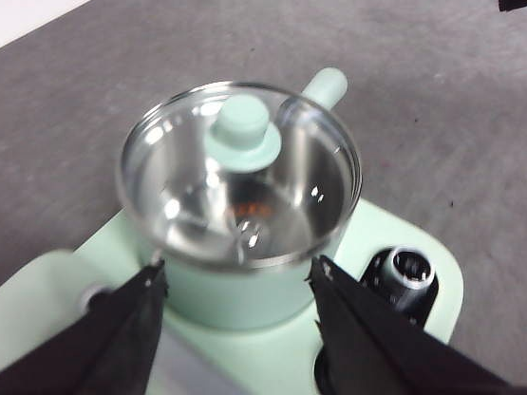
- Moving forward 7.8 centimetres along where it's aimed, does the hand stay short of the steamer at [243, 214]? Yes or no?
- yes
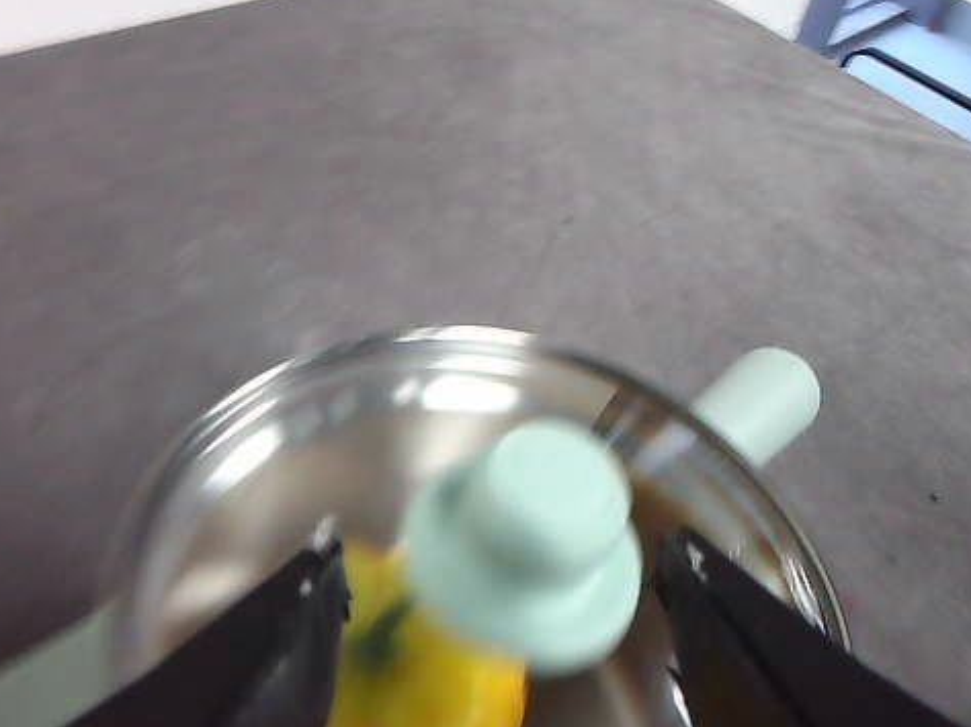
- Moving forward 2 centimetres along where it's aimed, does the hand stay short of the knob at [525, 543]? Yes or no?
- yes
